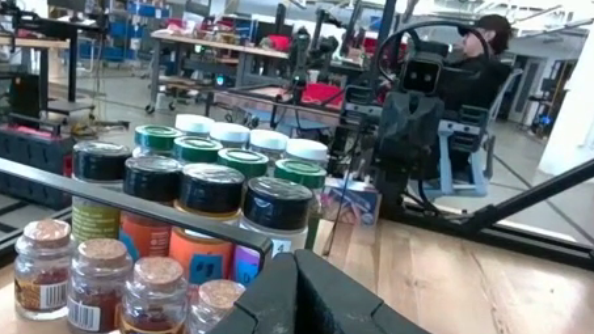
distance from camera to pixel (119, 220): 0.31 m
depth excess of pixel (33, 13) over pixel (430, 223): 2.71 m
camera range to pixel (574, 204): 4.09 m
